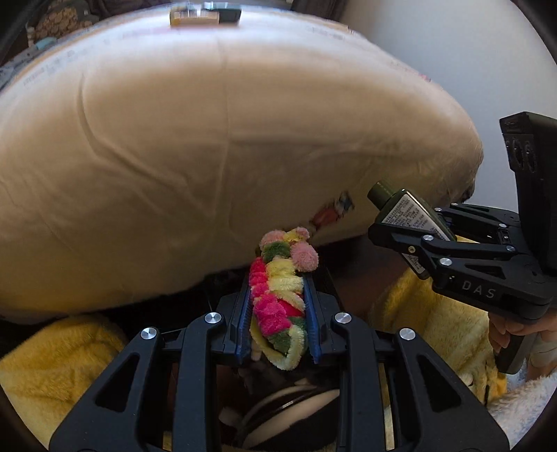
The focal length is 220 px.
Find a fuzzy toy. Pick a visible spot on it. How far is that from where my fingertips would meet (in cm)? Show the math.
Where the fingertips would meet: pixel (278, 280), depth ≈ 13.1 cm
Fuzzy toy: pixel (277, 328), depth ≈ 8.4 cm
Ahead = object depth − fingertip depth = 8.4 − 13.1 = -4.7 cm
Right of the fingertips ≈ 0.0 cm
Down from the fingertips ≈ 1.0 cm
Distance = √(ahead² + right² + down²) = √((-4.7)² + 0.0² + 1.0²) = 4.8 cm
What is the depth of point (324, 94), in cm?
12.7
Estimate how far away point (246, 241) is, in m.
0.204
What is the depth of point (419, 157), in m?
0.204
